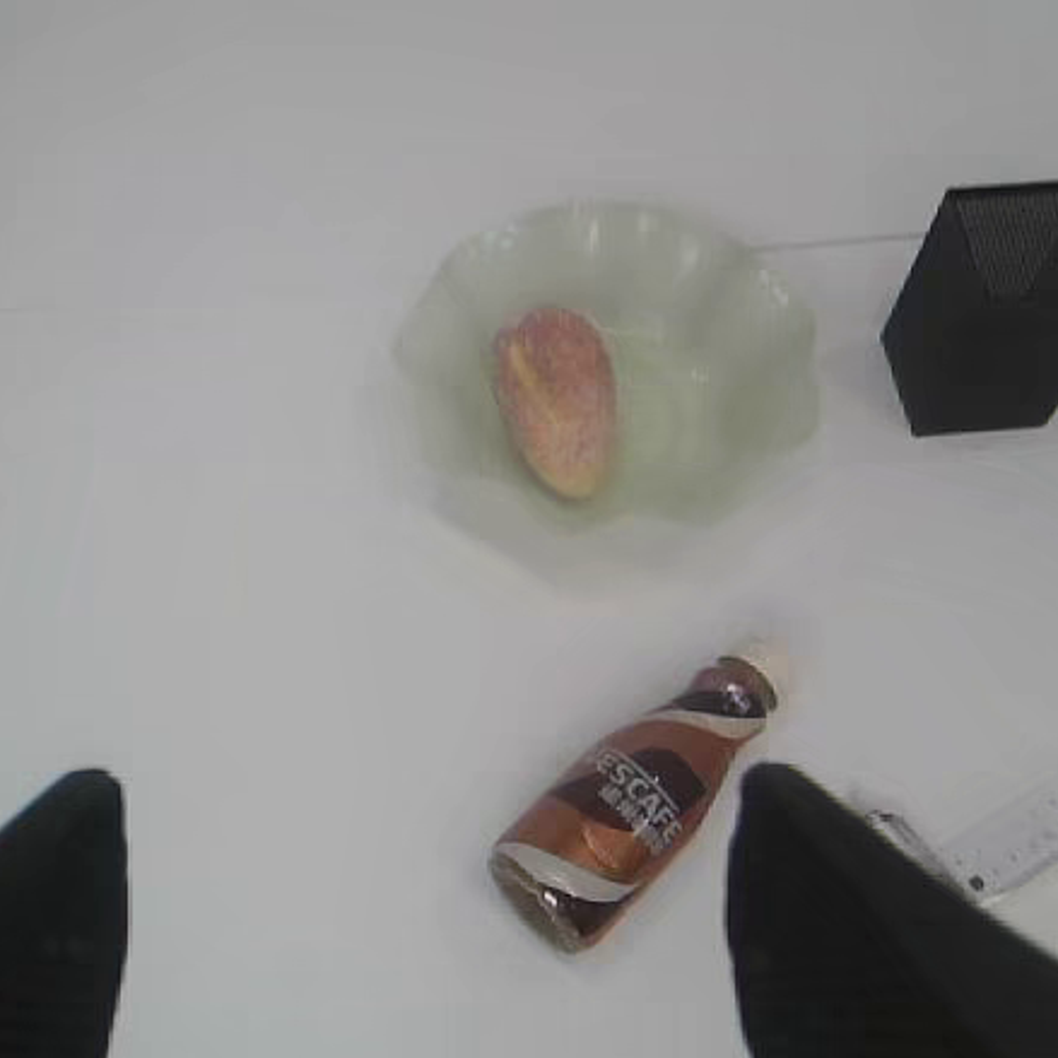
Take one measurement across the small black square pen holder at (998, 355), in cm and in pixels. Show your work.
Actual size ≈ 12.6 cm
Edge pixels: (1001, 187), (1019, 425)
Size in the image = sqrt((1019 - 1001)^2 + (425 - 187)^2) = 239 px
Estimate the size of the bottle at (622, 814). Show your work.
Actual size ≈ 16.3 cm
Edge pixels: (522, 915), (777, 659)
Size in the image = sqrt((777 - 522)^2 + (915 - 659)^2) = 361 px
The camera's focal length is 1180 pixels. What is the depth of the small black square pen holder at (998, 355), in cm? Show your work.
Depth = focal length * actual size / size in the image = 1180 * 12.6 / 239 = 62.2 cm
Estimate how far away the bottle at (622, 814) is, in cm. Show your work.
Depth = focal length * actual size / size in the image = 1180 * 16.3 / 361 = 53.3 cm
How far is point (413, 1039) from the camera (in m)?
0.51
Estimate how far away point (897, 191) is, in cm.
72.9
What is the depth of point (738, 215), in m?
0.73
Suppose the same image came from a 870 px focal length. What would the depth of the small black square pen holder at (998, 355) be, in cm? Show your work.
Depth = focal length * actual size / size in the image = 870 * 12.6 / 239 = 45.9 cm
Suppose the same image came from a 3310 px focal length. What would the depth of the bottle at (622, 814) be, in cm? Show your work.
Depth = focal length * actual size / size in the image = 3310 * 16.3 / 361 = 149.5 cm
